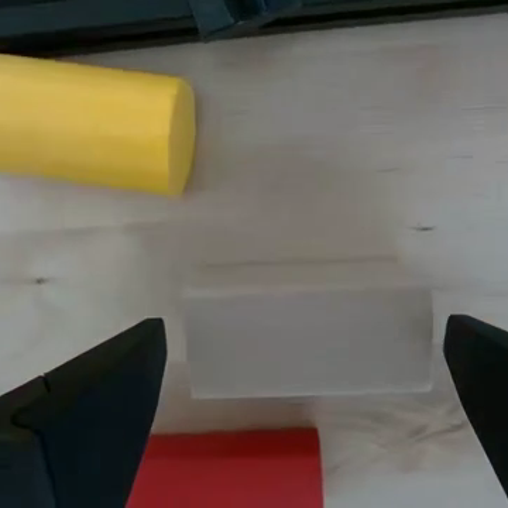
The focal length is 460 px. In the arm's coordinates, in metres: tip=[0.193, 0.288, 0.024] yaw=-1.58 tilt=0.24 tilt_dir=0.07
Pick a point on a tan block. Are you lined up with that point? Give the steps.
Tan block: at (308, 339)
Spot straight below the gripper: (302, 327)
Gap right in the picture ≈ 0.002 m
Gap up in the picture ≈ -0.003 m
Picture right, in the arm's axes = (cos(yaw), sin(yaw)) = (cos(-1.58), sin(-1.58)) = (-0.009, -1.000)
Picture up, in the arm's axes = (-sin(yaw), cos(yaw)) = (1.000, -0.009)
Move = gap right · picture right + gap up · picture up = 0.002 · (-0.009, -1.000) + (-0.003) · (1.000, -0.009) = (-0.003, -0.002) m
Target = tip + move = (0.193, 0.288) + (-0.003, -0.002) = (0.190, 0.286) m
Length of the move = √((-0.003)² + (-0.002)²) = 0.004 m
Lined up (within 0.02 m)? 0.004 < 0.02, so yes
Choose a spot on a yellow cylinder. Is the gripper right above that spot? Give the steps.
Yellow cylinder: at (58, 120)
Spot straight below the gripper: (302, 327)
Gap right in the picture ≈ -0.058 m
Gap up in the picture ≈ 0.051 m
Picture right, in the arm's axes = (cos(yaw), sin(yaw)) = (cos(-1.58), sin(-1.58)) = (-0.009, -1.000)
Picture up, in the arm's axes = (-sin(yaw), cos(yaw)) = (1.000, -0.009)
Move = gap right · picture right + gap up · picture up = -0.058 · (-0.009, -1.000) + 0.051 · (1.000, -0.009) = (0.052, 0.058) m
Target = tip + move = (0.193, 0.288) + (0.052, 0.058) = (0.245, 0.346) m
Length of the move = √(0.052² + 0.058²) = 0.078 m
Lined up (within 0.02 m)? 0.078 ≥ 0.02, so no
